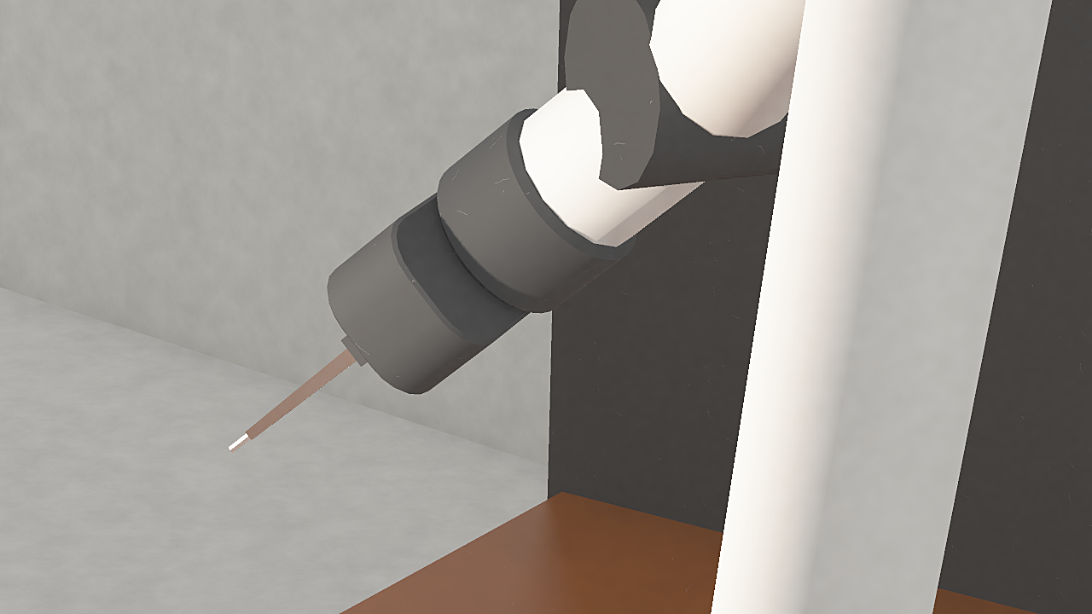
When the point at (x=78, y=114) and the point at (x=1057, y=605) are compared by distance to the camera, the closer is the point at (x=1057, y=605).
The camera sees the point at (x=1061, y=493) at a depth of 1.92 m.
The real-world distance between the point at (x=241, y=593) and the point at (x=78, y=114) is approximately 1.33 m.
